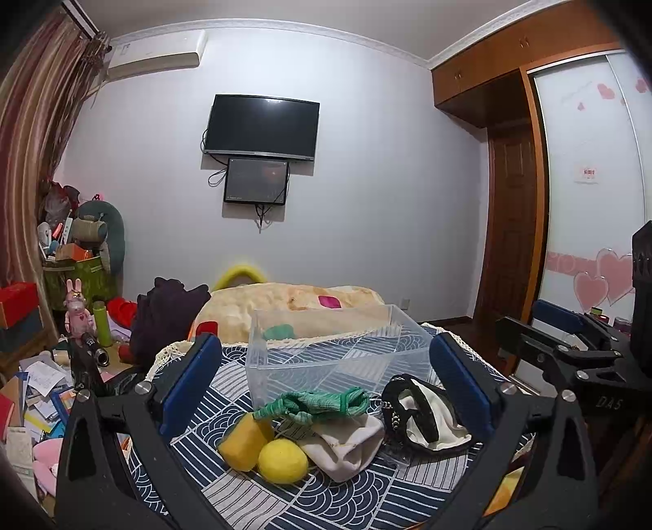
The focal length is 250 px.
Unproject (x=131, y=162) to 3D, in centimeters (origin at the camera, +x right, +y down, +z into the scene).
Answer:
(-137.1, -71.3, 125.6)

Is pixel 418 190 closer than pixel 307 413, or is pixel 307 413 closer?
pixel 307 413

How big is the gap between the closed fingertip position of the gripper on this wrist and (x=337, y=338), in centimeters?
34.9

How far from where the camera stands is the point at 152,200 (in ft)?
4.476

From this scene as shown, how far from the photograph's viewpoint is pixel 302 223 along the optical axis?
1.697 m

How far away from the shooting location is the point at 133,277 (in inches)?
55.29

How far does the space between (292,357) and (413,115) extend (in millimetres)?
2141

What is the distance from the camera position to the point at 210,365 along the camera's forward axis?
0.314 feet

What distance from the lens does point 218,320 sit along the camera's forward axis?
2.344 feet

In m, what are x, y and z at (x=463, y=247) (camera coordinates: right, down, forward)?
(1.314, -0.157, 2.157)

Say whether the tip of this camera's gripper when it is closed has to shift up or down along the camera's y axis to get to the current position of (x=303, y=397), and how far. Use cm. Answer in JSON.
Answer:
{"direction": "down", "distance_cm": 8.9}

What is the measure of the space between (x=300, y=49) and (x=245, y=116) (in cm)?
78.6

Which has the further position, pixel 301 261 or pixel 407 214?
pixel 407 214

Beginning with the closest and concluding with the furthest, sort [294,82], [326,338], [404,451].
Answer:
[404,451], [326,338], [294,82]

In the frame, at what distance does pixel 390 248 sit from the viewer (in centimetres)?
192.0

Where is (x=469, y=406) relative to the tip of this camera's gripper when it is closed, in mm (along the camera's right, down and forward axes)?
(53, 18, -60)

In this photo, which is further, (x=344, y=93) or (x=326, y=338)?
(x=344, y=93)

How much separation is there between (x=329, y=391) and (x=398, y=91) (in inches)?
88.60

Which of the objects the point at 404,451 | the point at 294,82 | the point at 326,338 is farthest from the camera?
the point at 294,82

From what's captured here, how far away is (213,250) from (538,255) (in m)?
2.011

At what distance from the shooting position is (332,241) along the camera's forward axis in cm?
178.2

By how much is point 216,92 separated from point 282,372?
1.863m

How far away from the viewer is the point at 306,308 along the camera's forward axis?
860mm

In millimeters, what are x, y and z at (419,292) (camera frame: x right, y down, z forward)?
(808, 250, 2087)

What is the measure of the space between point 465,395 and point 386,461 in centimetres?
19.9

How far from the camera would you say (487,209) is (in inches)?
83.26

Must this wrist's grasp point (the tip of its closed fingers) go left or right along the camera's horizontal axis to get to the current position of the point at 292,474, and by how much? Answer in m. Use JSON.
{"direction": "left", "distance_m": 0.031}
